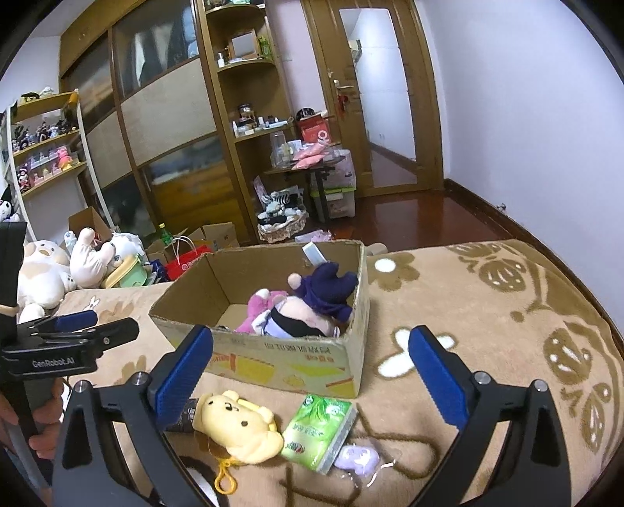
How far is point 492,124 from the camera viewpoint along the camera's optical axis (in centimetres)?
98.3

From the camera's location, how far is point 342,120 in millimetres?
1595

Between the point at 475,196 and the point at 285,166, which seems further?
the point at 475,196

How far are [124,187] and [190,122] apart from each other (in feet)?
2.561

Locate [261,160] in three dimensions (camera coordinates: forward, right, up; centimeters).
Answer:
(141.1, -30.9, 62.5)

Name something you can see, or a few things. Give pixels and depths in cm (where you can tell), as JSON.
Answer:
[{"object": "cardboard box", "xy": [280, 362], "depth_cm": 20.8}, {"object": "small lilac charm", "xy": [357, 456], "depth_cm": 15.8}, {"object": "yellow bear plush", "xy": [238, 425], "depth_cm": 18.0}, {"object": "small table", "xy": [320, 195]}, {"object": "green tissue pack", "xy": [318, 431], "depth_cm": 17.1}, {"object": "purple-hatted doll", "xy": [312, 304], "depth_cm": 20.8}]

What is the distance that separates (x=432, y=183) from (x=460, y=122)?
0.626m

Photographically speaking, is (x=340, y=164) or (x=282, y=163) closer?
(x=282, y=163)

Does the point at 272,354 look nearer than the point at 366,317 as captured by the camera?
Yes

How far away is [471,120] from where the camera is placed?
118.9 cm

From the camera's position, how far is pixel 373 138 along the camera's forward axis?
5.639ft

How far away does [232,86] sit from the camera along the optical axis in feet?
3.623

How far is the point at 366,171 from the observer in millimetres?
1812

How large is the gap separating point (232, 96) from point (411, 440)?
156.2 centimetres

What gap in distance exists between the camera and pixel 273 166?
1263 mm

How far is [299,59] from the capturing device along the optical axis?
132.9cm

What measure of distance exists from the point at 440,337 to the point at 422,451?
0.141m

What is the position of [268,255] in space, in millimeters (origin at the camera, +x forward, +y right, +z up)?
(324, -58, 5)
